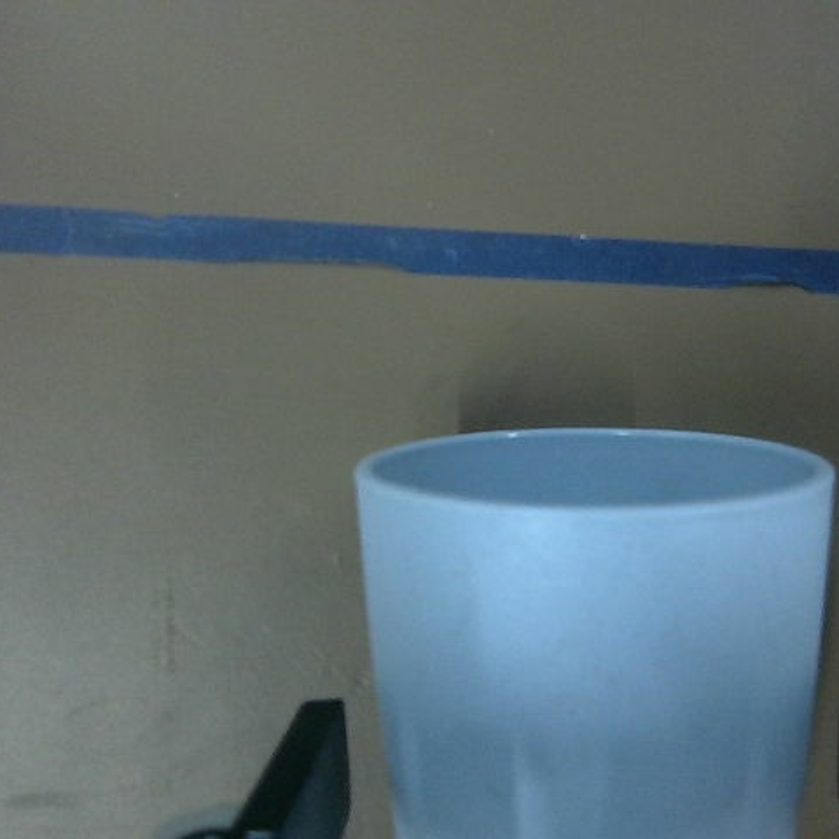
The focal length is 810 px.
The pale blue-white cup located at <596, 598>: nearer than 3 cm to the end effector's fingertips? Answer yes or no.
No.

